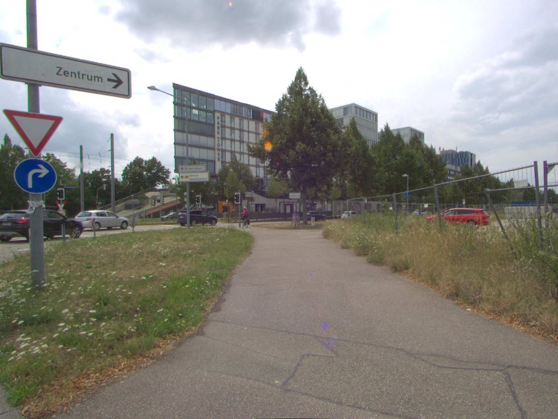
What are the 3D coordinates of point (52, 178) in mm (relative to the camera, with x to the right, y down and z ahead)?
(-4039, -533, 6292)

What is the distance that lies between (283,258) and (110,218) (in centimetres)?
2046

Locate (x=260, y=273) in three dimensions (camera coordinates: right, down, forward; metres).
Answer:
(-0.43, 1.46, 8.14)

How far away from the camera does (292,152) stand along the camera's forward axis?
95.5ft

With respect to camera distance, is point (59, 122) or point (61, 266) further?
point (61, 266)

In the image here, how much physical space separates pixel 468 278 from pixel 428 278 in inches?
29.2

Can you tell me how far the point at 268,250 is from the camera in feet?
42.6

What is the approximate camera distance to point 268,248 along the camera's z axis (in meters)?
13.5

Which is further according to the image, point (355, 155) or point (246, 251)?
point (355, 155)

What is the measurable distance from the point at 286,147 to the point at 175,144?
5228cm

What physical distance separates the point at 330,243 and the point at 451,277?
31.3 feet

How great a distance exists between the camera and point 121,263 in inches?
348

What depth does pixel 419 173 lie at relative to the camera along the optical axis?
46868 mm

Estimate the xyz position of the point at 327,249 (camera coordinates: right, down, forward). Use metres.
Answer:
(1.78, 1.42, 12.50)

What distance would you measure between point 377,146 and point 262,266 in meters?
44.7

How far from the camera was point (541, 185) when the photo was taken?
4.73 meters

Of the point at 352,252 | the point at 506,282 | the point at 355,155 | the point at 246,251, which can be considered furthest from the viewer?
the point at 355,155

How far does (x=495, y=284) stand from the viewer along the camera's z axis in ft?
16.7

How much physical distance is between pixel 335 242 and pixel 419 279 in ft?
28.1

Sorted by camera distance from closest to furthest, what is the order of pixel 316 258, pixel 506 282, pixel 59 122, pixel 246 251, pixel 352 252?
1. pixel 506 282
2. pixel 59 122
3. pixel 316 258
4. pixel 352 252
5. pixel 246 251

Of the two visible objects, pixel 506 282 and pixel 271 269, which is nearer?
pixel 506 282

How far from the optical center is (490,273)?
5399 millimetres

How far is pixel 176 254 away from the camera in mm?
10571
